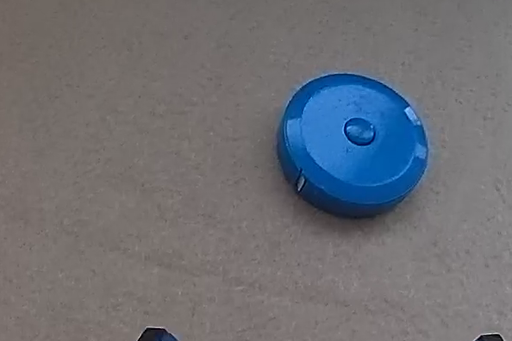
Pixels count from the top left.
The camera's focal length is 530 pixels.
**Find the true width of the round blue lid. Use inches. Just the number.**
2

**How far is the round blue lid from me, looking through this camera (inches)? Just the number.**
7

